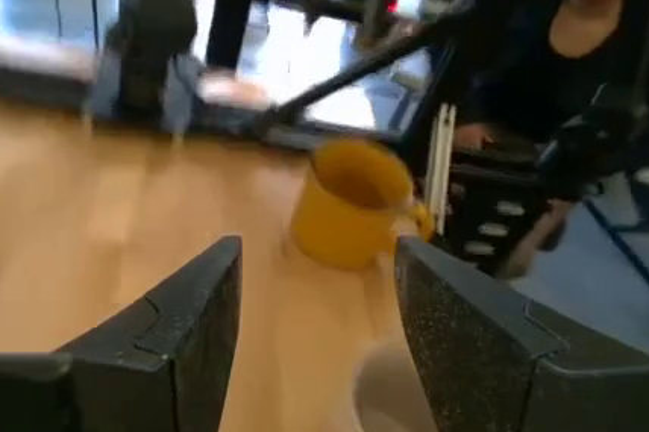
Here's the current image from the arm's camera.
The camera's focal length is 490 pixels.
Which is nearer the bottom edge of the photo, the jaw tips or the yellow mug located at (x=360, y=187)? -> The jaw tips.
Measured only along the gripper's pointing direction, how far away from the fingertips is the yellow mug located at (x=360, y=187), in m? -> Approx. 0.401 metres.
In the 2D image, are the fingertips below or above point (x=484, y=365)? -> Above.
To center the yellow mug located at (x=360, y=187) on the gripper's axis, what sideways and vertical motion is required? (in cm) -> Right: 8.5 centimetres, then down: 14.6 centimetres.
